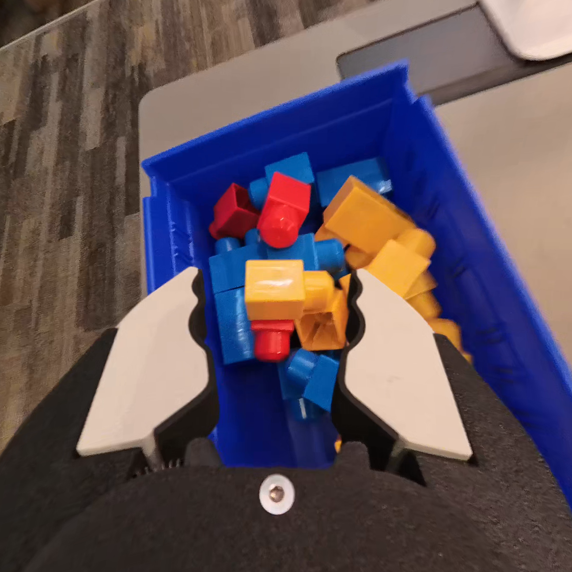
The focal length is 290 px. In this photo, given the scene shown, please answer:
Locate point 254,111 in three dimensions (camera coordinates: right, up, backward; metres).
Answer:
(-0.039, 0.215, -0.364)

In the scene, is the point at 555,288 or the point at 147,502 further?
the point at 555,288

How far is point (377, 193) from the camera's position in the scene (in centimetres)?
25.5

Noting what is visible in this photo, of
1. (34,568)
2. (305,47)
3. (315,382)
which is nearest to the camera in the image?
(34,568)

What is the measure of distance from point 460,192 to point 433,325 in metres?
0.089

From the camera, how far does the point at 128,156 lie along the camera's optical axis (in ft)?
4.802

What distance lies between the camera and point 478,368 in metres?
0.201

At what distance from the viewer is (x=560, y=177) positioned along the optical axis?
0.259 meters

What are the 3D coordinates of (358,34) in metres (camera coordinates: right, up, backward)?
(0.087, 0.305, -0.360)

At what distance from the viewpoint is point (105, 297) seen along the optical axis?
1.246 m

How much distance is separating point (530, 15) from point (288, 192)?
1.091ft

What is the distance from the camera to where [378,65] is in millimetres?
339

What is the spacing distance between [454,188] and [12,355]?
69.12 inches

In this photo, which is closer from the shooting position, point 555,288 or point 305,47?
point 555,288

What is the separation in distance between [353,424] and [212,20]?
7.157ft

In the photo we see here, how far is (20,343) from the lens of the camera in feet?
4.245

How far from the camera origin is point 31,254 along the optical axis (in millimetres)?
1435

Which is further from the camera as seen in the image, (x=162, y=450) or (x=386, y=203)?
(x=386, y=203)

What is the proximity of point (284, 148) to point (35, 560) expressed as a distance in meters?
0.264

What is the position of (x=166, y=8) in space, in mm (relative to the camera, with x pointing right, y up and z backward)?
(-711, 1660, -1756)

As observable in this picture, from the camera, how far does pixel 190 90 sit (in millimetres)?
399

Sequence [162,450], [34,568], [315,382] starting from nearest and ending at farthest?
[34,568], [162,450], [315,382]

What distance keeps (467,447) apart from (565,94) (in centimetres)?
37.5
